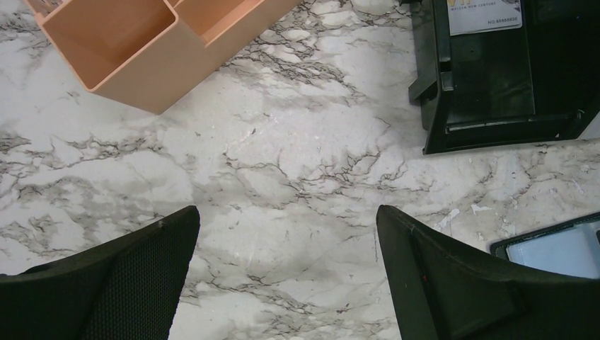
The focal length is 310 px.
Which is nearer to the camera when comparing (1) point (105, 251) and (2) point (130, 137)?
(1) point (105, 251)

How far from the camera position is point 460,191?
11.00 inches

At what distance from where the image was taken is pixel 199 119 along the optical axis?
299 millimetres

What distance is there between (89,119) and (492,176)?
15.50 inches

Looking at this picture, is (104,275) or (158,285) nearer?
(104,275)

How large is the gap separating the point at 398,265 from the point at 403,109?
0.198 metres

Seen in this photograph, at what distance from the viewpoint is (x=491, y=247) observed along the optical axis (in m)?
0.276

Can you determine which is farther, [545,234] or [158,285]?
[545,234]

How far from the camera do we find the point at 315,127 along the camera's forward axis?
0.290 m

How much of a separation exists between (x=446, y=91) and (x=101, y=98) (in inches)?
12.46

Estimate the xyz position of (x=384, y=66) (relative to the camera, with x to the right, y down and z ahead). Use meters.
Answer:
(0.076, -0.100, 0.285)

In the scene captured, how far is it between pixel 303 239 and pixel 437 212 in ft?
0.416

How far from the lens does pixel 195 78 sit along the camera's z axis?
0.286m

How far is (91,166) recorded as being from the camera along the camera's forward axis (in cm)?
30.8

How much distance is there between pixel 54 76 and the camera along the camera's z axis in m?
0.311

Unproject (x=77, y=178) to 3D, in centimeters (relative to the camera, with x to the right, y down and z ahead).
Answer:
(-22.9, 0.4, 30.9)

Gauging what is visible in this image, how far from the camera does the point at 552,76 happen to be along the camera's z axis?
0.246 metres
